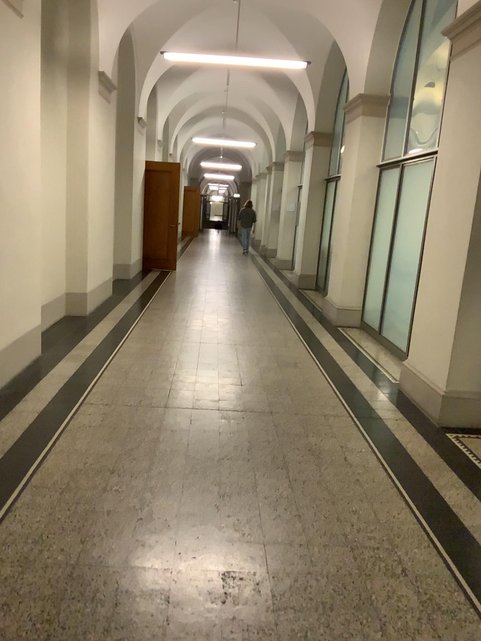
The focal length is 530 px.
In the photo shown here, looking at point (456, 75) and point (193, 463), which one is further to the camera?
point (456, 75)

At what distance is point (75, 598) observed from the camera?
2.03 metres

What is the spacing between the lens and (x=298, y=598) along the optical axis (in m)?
2.11

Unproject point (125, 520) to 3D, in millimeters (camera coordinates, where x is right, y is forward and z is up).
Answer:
(-551, 2531, -959)

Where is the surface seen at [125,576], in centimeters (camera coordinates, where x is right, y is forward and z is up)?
(-47, 216, -104)

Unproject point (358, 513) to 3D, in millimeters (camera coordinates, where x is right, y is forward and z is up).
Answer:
(600, 2746, -1002)

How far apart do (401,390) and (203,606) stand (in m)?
3.20

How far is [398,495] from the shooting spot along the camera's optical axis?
2.95 meters

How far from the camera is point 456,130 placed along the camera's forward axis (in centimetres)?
414

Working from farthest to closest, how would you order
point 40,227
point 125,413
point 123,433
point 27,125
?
point 40,227, point 27,125, point 125,413, point 123,433

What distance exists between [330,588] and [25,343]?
3.40 meters

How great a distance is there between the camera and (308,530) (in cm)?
256

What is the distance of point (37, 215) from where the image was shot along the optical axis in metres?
4.63

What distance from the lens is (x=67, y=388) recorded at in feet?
13.7

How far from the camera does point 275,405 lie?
4.17m

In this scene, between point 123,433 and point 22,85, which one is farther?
point 22,85

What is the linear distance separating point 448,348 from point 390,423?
2.29 ft

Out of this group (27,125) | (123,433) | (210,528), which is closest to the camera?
(210,528)

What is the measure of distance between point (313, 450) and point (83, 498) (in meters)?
1.47

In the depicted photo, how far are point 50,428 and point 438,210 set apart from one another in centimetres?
337

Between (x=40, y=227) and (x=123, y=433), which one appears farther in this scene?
(x=40, y=227)

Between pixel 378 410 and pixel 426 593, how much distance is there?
6.91ft

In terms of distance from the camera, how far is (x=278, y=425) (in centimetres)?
380
